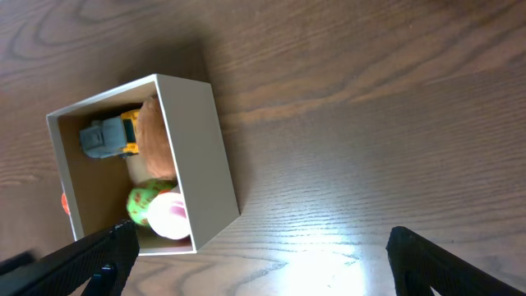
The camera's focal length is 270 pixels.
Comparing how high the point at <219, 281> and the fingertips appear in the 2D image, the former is lower.
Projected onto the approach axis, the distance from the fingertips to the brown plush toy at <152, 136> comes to 0.201 metres.
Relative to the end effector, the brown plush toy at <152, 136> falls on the left.
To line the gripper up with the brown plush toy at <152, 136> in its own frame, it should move 0.121 metres left and 0.041 metres down.
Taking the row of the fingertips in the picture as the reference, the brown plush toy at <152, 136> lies above it.
